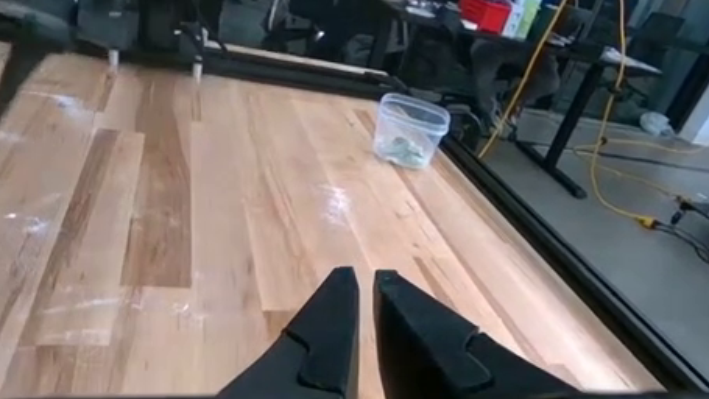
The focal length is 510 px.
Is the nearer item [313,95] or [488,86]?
[313,95]

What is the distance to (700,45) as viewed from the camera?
432.8 centimetres

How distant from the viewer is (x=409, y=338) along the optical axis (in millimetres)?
77

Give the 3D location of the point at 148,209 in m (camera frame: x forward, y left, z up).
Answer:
(0.385, 0.161, -0.008)

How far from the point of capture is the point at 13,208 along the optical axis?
1.122 feet

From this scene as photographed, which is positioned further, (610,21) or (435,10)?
(610,21)

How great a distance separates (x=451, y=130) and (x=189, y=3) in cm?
39.2

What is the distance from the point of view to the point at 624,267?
2.689m

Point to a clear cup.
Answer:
(410, 130)

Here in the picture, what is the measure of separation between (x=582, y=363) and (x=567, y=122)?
3.421 metres

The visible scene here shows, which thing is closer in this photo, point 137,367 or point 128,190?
point 137,367

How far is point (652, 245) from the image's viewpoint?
3.052 m

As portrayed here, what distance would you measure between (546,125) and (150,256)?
386.1 cm

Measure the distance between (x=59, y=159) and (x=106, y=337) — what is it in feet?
0.692

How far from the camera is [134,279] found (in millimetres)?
316

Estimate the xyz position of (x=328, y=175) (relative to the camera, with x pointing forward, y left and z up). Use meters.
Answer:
(0.522, 0.028, 0.025)

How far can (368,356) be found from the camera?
31.6 centimetres

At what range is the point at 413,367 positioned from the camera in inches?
2.97
